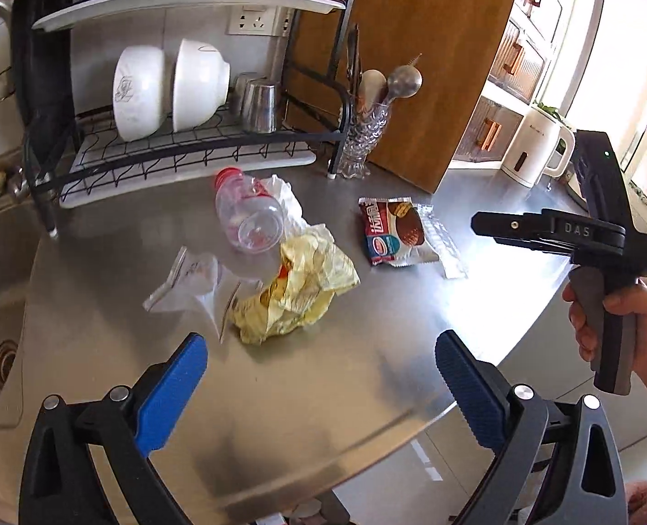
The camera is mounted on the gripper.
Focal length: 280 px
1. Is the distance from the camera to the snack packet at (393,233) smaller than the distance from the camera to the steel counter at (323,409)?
No.
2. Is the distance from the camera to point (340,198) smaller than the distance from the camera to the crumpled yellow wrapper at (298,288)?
No.
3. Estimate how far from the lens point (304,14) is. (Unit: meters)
0.357 meters.
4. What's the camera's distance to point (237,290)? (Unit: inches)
8.6 inches.
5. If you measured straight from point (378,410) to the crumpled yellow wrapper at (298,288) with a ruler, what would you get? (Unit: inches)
4.6 inches.
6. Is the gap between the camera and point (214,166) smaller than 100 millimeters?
No.
